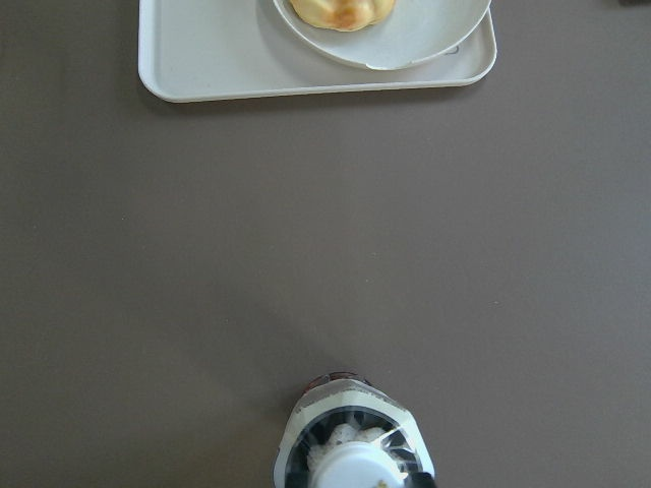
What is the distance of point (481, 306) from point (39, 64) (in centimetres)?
42.4

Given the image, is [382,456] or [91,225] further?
[91,225]

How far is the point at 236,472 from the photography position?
33.6cm

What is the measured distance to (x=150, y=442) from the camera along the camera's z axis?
33.9 cm

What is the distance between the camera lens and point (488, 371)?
35.4 cm

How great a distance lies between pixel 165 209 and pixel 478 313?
0.852ft

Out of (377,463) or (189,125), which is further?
(189,125)

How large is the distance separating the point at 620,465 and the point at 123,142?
0.456 meters

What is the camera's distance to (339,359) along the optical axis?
35.5 centimetres

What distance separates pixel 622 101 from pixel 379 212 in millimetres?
236

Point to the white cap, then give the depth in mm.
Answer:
(356,470), 171 mm

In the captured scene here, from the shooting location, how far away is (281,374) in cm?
35.2

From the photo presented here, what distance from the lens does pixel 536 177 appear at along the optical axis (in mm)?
390

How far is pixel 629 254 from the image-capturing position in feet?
1.234

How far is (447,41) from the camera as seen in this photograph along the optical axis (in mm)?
400

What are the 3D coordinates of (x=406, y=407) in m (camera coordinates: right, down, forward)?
(0.059, 0.118, 0.348)

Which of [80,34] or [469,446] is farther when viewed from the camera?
[80,34]

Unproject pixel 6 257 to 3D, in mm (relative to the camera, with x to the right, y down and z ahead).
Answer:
(-250, 9, 369)
